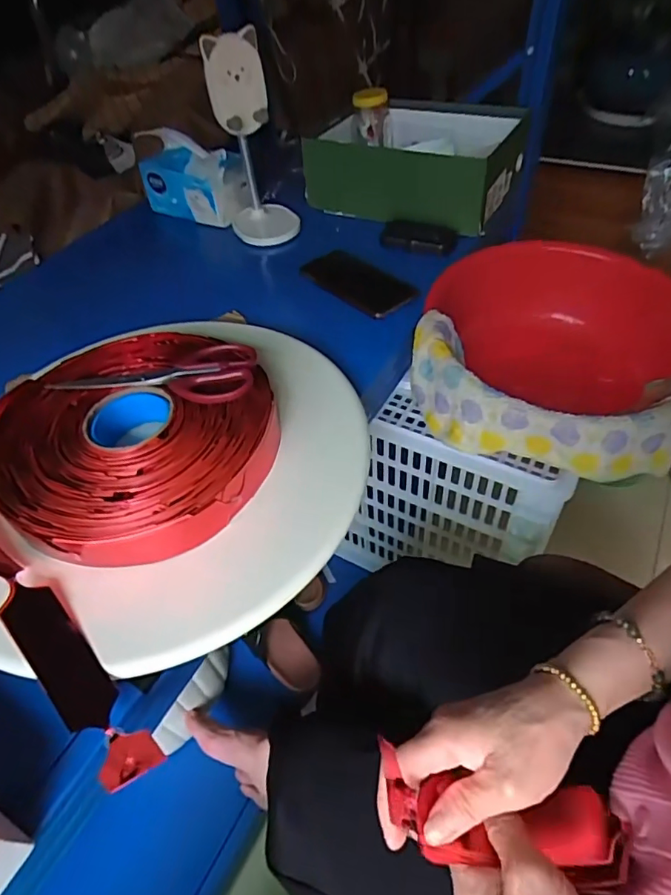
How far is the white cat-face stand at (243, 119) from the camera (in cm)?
74.1
